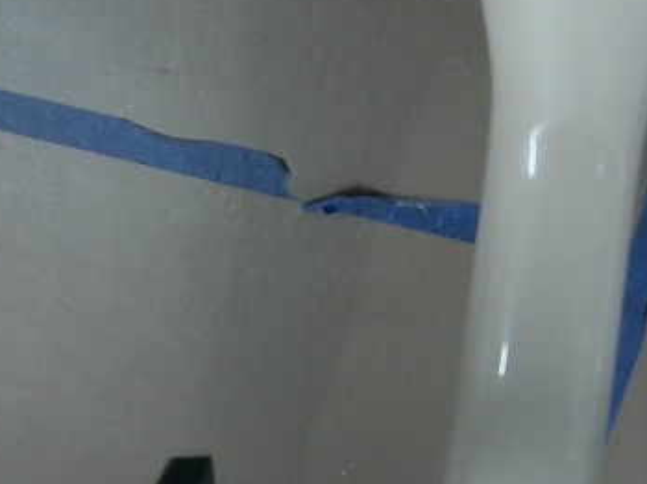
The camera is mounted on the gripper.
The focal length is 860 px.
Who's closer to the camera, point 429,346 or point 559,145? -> Point 559,145
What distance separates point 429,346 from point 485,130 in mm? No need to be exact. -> 56 mm
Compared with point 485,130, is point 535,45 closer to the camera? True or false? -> True
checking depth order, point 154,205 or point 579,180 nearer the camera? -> Point 579,180
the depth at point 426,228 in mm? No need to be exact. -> 197 mm
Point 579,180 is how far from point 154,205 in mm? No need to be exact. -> 114 mm
